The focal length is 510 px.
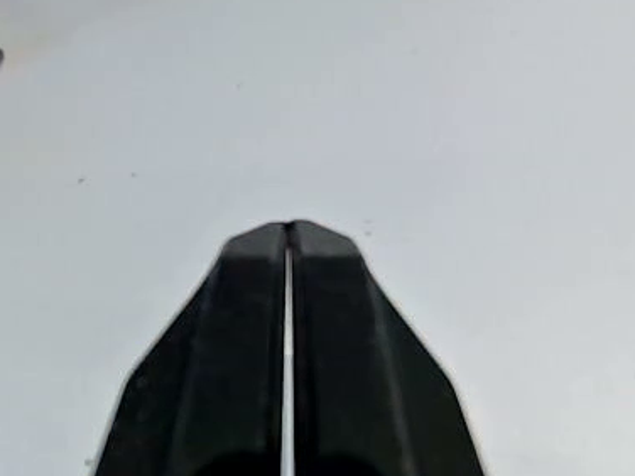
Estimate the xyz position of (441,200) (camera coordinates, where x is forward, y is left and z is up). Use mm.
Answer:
(152, -36, 11)

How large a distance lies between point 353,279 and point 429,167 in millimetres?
95

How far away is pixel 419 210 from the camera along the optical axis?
0.152 m

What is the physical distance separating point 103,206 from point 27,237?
0.033 metres

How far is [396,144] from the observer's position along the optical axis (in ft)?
0.558

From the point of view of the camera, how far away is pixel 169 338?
6.7 cm

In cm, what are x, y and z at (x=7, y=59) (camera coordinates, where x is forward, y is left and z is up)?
(30.2, 19.4, 11.1)

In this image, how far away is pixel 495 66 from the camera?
178mm

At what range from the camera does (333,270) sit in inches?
2.98

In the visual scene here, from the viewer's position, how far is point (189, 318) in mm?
69

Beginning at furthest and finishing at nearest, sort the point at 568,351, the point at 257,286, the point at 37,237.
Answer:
1. the point at 37,237
2. the point at 568,351
3. the point at 257,286

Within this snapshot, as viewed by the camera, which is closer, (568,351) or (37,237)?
(568,351)

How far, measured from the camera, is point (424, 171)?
0.160 meters

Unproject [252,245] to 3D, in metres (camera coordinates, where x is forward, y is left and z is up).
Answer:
(0.082, 0.011, -0.001)

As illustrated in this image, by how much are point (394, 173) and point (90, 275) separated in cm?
10.8

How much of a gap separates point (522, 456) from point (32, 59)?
0.318 metres

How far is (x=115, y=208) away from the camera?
7.42 inches

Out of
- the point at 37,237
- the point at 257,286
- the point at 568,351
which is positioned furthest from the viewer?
the point at 37,237

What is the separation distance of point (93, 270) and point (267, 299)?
0.405ft

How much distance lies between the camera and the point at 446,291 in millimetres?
134
